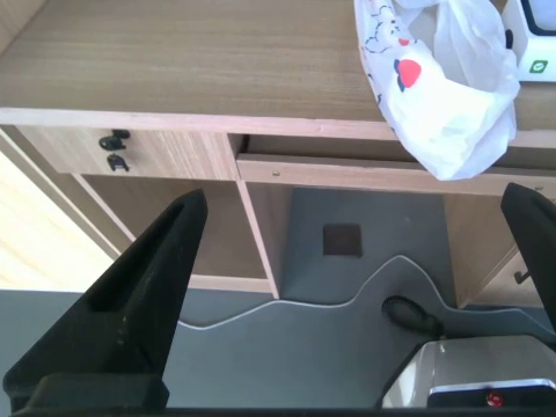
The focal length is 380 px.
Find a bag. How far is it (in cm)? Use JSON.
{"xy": [445, 93], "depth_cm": 33.0}
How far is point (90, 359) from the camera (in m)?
0.071
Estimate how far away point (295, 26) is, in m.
0.548
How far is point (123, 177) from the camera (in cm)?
73.5
